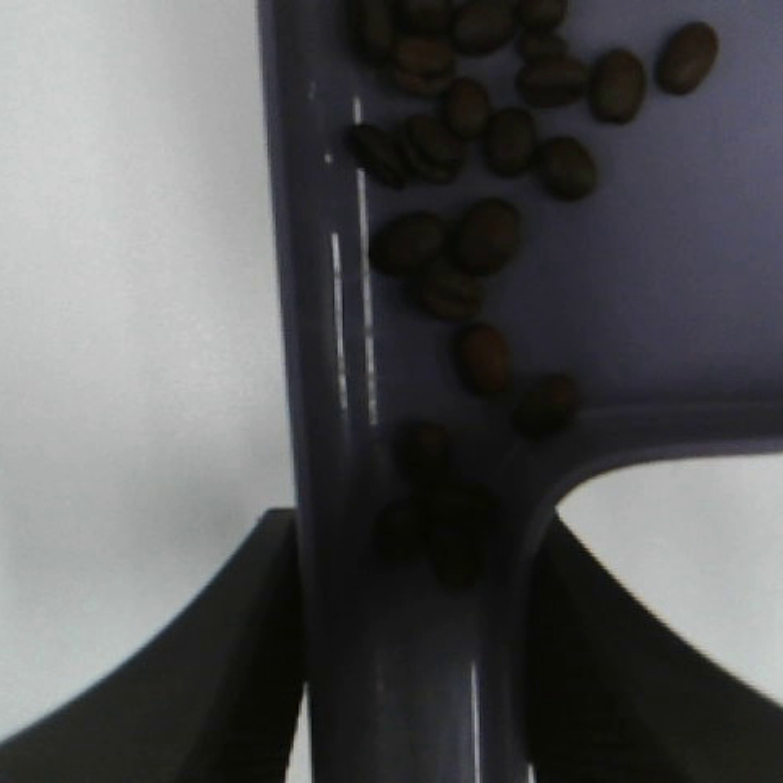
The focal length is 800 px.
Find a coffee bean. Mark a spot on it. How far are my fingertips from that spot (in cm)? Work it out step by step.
Where the fingertips would meet: pixel (405, 567), depth ≈ 12.1 cm
Coffee bean: pixel (548, 82), depth ≈ 14.5 cm
Forward = object depth − fingertip depth = 14.5 − 12.1 = 2.4 cm
Right of the fingertips ≈ 2.6 cm
Down from the fingertips ≈ -8.1 cm
Straight-line distance = √(forward² + right² + down²) = √(2.4² + 2.6² + (-8.1)²) = 8.8 cm
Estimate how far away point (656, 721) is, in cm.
6.8
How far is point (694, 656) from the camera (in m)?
0.080
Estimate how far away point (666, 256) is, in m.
0.148
